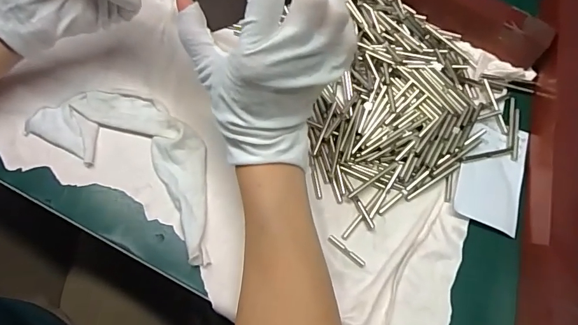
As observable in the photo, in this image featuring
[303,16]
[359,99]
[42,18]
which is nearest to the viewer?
[303,16]

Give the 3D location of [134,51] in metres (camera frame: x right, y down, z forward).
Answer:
(-0.144, -0.103, 0.388)

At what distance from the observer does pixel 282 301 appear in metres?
0.270

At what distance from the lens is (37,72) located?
373 millimetres

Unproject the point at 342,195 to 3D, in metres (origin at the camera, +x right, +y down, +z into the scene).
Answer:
(0.044, 0.028, 0.346)

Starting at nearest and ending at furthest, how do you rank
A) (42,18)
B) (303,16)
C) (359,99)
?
(303,16) < (42,18) < (359,99)

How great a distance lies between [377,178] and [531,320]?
156 mm

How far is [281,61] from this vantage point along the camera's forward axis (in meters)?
0.241

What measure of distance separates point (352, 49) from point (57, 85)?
26.9 cm

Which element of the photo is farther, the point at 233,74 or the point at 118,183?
the point at 118,183

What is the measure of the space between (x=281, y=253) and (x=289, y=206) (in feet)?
0.104

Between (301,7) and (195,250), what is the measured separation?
0.187 meters

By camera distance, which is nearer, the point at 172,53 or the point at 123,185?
the point at 123,185

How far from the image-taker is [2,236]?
519mm

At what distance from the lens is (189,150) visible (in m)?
0.350

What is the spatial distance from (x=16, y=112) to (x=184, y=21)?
0.635ft

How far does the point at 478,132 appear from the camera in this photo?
1.207ft

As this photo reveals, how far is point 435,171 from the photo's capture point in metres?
0.354

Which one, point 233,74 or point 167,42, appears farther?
point 167,42

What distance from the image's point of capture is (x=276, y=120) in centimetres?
27.3

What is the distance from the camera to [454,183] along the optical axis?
14.01 inches

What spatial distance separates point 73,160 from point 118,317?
199mm

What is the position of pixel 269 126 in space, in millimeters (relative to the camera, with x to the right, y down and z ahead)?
(-13, -24, 273)
